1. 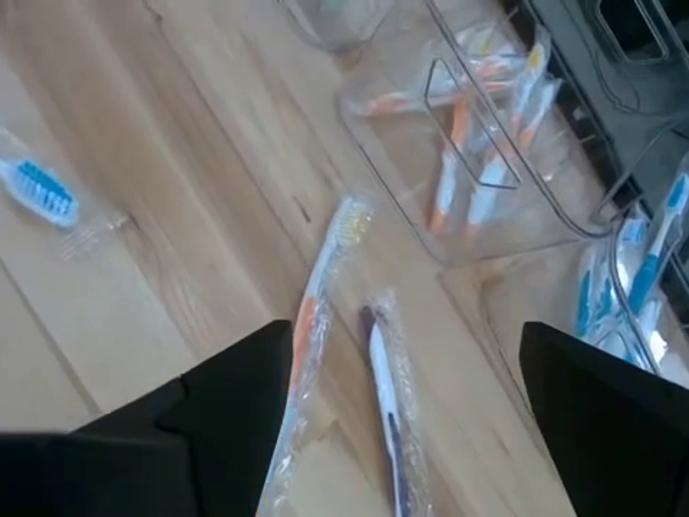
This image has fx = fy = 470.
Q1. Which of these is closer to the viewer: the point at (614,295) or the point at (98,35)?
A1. the point at (98,35)

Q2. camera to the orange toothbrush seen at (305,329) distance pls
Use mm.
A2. approx. 255 mm

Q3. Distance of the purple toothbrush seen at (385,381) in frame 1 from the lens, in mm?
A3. approx. 262 mm

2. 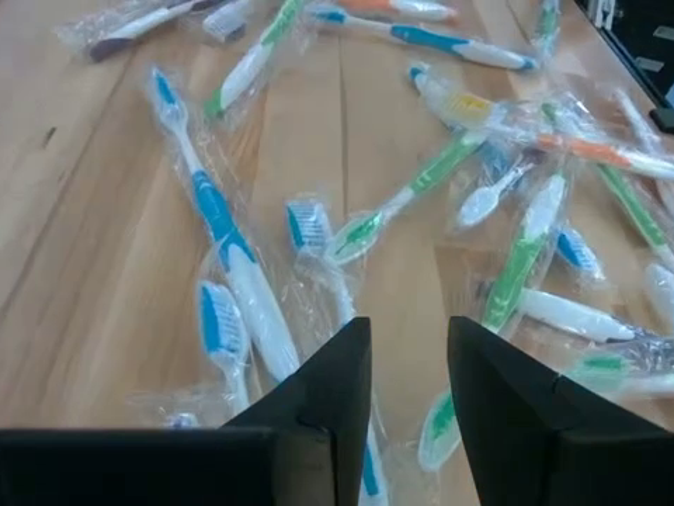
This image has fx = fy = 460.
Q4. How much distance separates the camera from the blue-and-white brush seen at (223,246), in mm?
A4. approx. 184 mm

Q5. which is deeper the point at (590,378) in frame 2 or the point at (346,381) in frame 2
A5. the point at (590,378) in frame 2

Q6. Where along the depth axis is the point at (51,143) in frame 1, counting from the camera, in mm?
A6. approx. 219 mm

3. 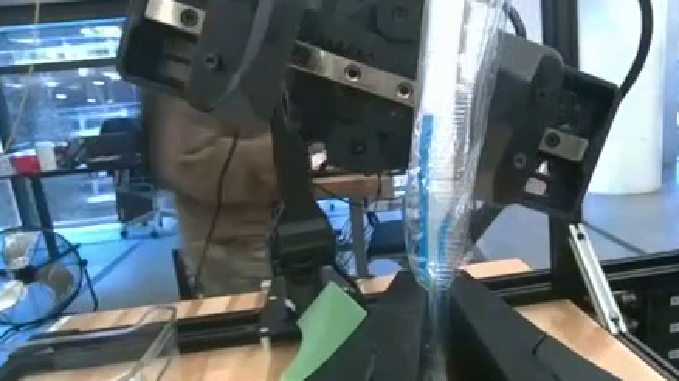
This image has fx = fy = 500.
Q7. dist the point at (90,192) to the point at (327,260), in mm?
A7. approx. 3950 mm

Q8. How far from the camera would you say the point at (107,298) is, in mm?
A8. approx. 3088 mm

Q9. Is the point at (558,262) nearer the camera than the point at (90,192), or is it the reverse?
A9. the point at (558,262)

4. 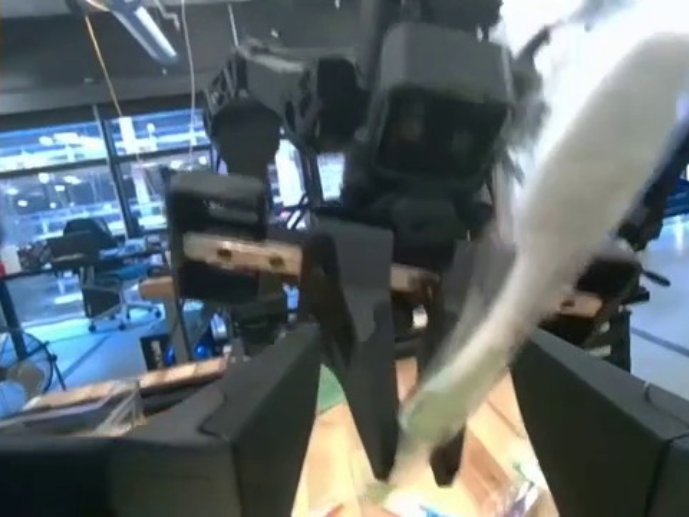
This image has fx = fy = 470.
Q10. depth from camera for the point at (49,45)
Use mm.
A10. approx. 3936 mm

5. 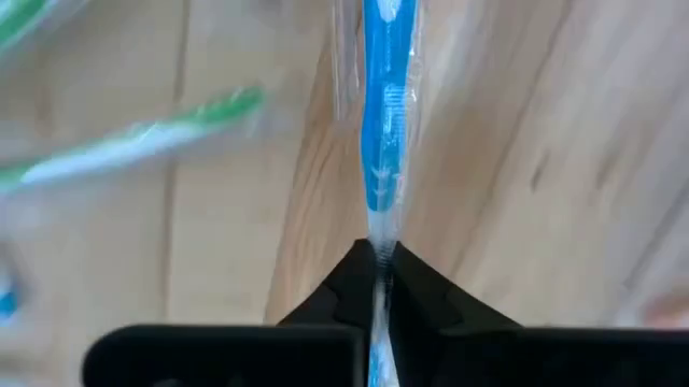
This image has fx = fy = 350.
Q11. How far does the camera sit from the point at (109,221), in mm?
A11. approx. 138 mm

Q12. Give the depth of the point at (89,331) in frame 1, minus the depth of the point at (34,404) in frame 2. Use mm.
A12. 59 mm

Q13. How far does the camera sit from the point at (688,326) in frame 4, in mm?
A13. approx. 2515 mm

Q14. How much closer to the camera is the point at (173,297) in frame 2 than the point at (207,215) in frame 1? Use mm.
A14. 68 mm

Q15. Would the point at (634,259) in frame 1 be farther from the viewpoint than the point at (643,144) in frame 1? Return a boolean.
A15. false

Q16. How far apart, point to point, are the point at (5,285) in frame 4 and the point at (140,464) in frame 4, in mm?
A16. approx. 4563 mm

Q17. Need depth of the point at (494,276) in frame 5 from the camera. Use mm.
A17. approx. 156 mm

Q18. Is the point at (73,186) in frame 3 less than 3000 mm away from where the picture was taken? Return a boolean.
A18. false

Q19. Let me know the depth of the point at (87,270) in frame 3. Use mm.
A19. approx. 3471 mm

